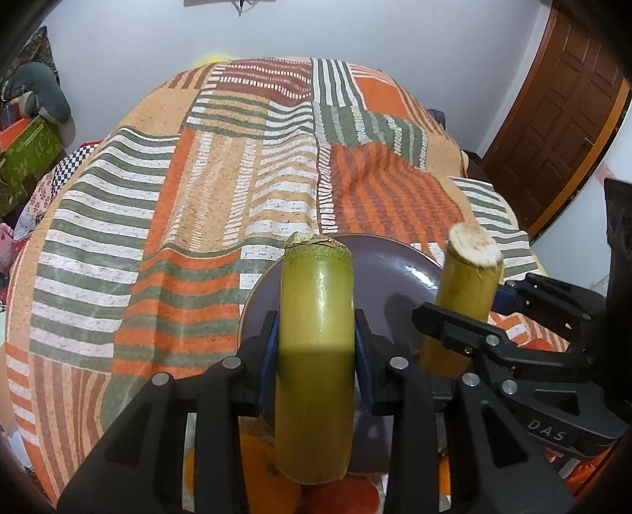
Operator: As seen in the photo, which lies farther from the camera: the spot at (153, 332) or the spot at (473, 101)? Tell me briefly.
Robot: The spot at (473, 101), by depth.
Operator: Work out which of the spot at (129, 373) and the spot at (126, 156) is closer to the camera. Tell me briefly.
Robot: The spot at (129, 373), I think.
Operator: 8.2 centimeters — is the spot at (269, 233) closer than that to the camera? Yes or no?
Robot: no
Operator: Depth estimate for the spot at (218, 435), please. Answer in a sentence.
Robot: The spot at (218, 435) sits about 4.5 centimeters away.
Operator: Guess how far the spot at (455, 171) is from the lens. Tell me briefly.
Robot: Approximately 42.4 centimeters.
